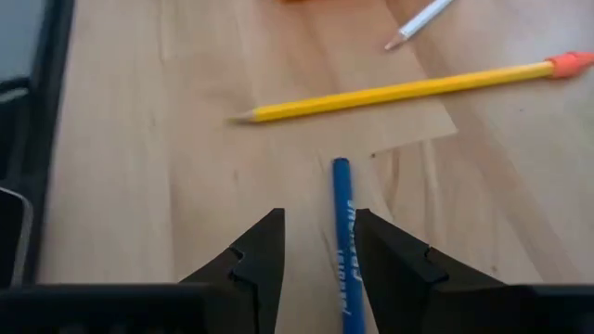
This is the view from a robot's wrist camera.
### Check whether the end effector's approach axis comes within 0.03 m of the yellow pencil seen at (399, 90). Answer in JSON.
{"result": false}

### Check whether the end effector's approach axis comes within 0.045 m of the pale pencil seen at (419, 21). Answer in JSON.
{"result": false}

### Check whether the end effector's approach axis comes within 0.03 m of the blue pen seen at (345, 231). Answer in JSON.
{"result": true}

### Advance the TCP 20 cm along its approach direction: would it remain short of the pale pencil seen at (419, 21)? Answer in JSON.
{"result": false}

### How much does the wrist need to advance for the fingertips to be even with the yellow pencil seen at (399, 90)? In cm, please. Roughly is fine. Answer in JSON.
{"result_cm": 6}

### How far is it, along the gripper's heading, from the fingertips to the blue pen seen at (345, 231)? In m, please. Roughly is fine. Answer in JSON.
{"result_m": 0.01}

